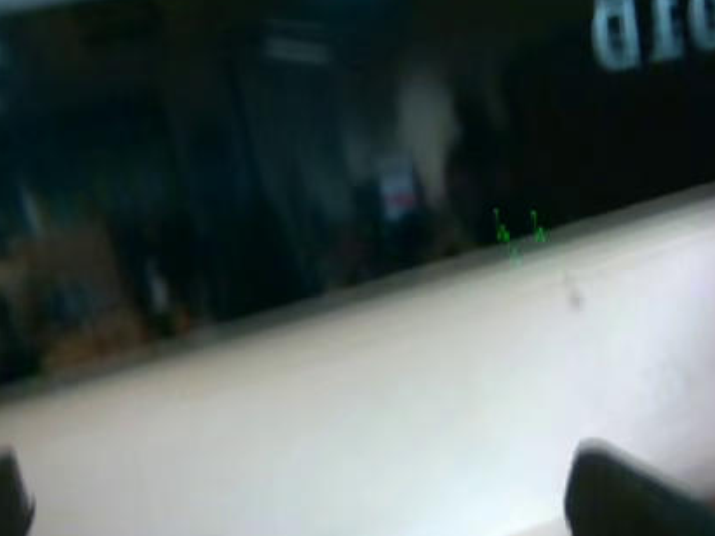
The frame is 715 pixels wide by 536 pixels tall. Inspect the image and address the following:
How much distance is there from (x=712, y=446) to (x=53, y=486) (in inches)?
36.09

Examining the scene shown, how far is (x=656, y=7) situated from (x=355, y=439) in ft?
2.113

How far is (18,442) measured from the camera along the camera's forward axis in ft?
1.911

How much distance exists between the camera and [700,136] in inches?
30.61

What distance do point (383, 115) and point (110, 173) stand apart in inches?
11.98

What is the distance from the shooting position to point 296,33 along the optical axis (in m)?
0.599

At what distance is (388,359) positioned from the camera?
2.310ft

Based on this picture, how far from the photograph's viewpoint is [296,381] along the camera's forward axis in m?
0.671

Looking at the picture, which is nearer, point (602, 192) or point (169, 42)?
point (169, 42)

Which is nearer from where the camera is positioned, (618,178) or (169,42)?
(169,42)

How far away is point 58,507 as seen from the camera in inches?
23.90

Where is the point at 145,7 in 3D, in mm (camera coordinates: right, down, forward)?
(-213, -261, 549)

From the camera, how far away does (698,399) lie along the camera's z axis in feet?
2.832

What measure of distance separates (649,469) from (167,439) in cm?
68.9

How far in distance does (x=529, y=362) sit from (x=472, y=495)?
0.196 meters

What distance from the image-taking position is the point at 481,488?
77.8cm

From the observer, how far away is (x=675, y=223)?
31.33 inches

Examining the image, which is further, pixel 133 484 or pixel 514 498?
pixel 514 498

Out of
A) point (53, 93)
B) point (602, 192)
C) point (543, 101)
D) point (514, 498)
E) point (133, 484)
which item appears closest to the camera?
point (53, 93)

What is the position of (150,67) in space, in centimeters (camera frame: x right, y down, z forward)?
(-21.2, -20.5, 56.0)

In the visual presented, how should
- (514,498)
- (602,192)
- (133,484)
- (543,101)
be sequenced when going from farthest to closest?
(514,498) → (602,192) → (543,101) → (133,484)

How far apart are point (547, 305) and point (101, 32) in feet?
2.013

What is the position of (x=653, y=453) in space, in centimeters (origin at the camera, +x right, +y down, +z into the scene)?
(42.8, 27.0, 85.7)
